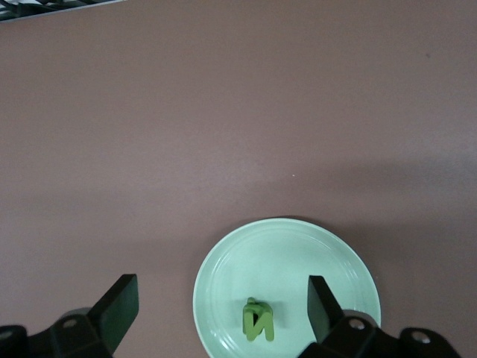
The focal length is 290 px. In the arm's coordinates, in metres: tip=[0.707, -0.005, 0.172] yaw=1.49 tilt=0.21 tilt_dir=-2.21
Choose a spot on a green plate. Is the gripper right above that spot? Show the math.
Green plate: pixel (265, 260)
Spot straight below the gripper: (259, 239)
Gap right in the image ≈ 0.006 m
Gap up in the image ≈ -0.025 m
Image right, in the arm's axes = (cos(yaw), sin(yaw)) = (cos(1.49), sin(1.49)) = (0.081, 0.997)
Image up, in the arm's axes = (-sin(yaw), cos(yaw)) = (-0.997, 0.081)
Move = gap right × image right + gap up × image up = 0.006 × (0.081, 0.997) + (-0.025) × (-0.997, 0.081) = (0.025, 0.004) m
Goal = tip + move = (0.707, -0.005) + (0.025, 0.004) = (0.732, -0.001) m
Distance to move = √(0.025² + 0.004²) = 0.025 m
Lined up (within 0.02 m)? 0.025 ≥ 0.02, so no
